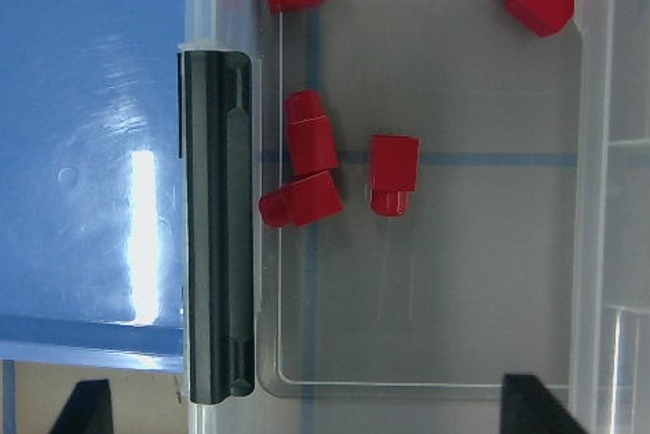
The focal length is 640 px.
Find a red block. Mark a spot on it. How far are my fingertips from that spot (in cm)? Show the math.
Where the fingertips would meet: pixel (302, 391), depth ≈ 16.0 cm
Red block: pixel (394, 156), depth ≈ 44.8 cm
Forward = object depth - fingertip depth = 44.8 - 16.0 = 28.8 cm
Right of the fingertips ≈ 8.7 cm
Down from the fingertips ≈ -6.2 cm
Straight-line distance = √(forward² + right² + down²) = √(28.8² + 8.7² + (-6.2)²) = 30.7 cm
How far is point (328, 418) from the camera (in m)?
0.499
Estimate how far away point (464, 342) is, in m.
0.490
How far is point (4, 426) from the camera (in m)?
0.515
